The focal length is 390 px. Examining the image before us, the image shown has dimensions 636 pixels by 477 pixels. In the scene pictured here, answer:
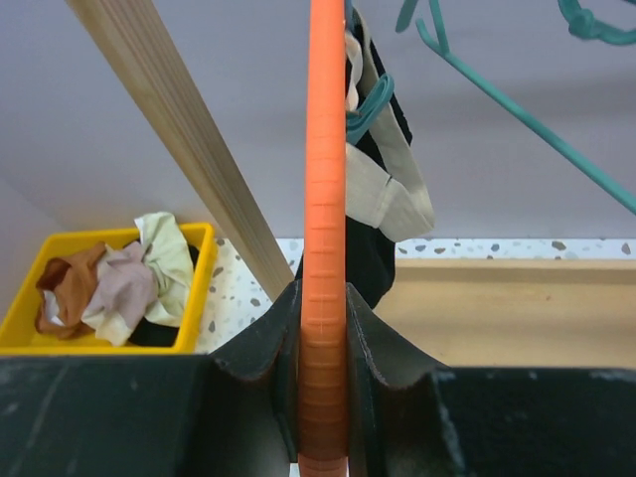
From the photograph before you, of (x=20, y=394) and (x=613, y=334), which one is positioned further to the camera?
(x=613, y=334)

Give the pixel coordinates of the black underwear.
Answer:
(376,253)

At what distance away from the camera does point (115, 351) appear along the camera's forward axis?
2.027ft

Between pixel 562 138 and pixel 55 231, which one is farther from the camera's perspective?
pixel 55 231

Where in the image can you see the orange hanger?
(324,199)

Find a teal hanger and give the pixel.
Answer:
(518, 110)

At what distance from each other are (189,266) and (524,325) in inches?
21.77

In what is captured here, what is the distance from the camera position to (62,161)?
647 mm

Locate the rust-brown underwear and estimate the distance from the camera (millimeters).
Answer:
(69,284), 695 millimeters

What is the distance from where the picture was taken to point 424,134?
49.9 centimetres

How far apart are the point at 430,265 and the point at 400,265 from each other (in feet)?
0.151

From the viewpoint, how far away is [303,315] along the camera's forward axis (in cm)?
10.3

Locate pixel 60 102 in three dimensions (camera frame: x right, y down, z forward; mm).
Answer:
(-371, -198, 539)

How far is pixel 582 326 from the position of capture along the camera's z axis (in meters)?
0.552

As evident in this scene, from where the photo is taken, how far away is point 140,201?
0.716 m

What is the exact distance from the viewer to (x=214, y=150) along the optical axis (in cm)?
29.3

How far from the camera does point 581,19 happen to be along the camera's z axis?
0.360m

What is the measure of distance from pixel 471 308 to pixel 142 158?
564mm

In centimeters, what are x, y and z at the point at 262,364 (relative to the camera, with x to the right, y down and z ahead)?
(-1.2, 2.3, 7.6)

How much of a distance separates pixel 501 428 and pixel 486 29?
17.28 inches

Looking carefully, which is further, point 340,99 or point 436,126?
point 436,126
